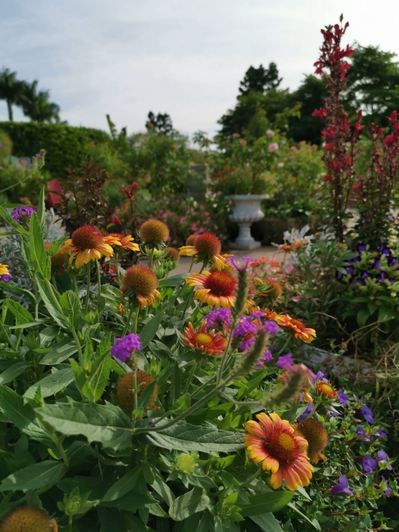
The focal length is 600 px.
Input: Can you tell me which is farther away, the serrated leaf at (195, 439) or the green stem at (87, 288)? Reply in plain English.
Output: The green stem is the more distant one.
Input: To grasp the serrated leaf at (195, 439), what opening width is needed, in cm? Reply in plain English.
Output: Roughly 2.7 cm.
Input: In the actual world, the serrated leaf at (195, 439) is how far from the green stem at (87, 288), in cm? Reply in plain English.
Output: Best guess: 24.3 cm.
